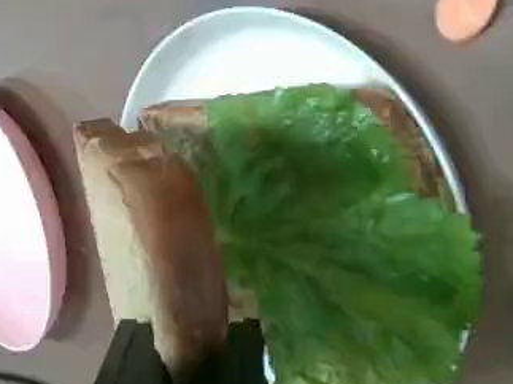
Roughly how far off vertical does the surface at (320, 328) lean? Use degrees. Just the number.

75

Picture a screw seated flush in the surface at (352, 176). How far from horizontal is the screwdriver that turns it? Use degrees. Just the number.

68

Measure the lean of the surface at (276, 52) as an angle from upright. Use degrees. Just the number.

86

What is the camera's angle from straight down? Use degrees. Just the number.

45

